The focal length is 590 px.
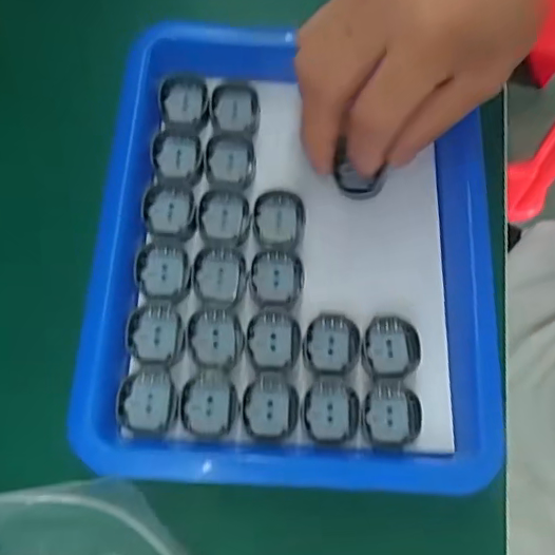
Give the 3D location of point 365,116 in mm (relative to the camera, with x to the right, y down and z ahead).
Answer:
(36, -66, 243)

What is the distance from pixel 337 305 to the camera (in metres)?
0.272

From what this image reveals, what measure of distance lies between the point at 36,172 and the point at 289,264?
36.4 cm

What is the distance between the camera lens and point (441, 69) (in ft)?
0.754

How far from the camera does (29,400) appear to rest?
0.558 metres

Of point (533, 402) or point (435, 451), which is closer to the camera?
point (435, 451)

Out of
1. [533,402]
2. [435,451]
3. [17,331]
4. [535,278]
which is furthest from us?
[17,331]

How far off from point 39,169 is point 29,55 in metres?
0.104

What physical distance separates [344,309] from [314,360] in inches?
1.09

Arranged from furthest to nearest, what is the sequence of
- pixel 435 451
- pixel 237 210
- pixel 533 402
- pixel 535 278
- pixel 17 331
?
pixel 17 331 > pixel 535 278 > pixel 533 402 > pixel 237 210 > pixel 435 451

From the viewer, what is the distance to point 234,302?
0.272 metres

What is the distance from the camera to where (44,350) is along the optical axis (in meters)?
0.575

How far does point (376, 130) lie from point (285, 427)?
13.0 centimetres

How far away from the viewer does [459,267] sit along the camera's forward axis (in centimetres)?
28.1

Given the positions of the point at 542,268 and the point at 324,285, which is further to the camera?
the point at 542,268

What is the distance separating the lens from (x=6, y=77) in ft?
1.598

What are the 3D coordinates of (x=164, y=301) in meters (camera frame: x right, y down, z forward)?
(-0.051, 0.011, 0.267)

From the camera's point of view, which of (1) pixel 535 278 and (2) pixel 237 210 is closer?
(2) pixel 237 210

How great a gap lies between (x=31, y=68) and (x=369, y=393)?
15.91 inches

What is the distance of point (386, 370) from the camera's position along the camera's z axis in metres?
0.262

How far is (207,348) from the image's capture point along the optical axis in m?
0.262

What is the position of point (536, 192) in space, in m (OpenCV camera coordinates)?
(0.449, -0.147, 1.030)

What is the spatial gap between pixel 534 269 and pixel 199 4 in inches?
12.90
